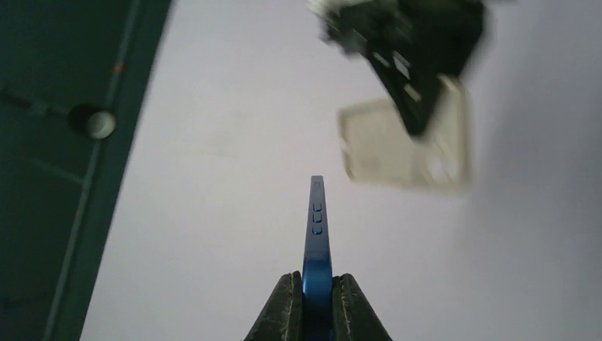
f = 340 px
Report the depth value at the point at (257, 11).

68 centimetres.

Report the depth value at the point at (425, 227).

52 centimetres.

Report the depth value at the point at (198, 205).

70 centimetres.

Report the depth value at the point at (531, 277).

47 centimetres.

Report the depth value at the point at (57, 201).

242 centimetres.

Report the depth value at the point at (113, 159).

224 centimetres.

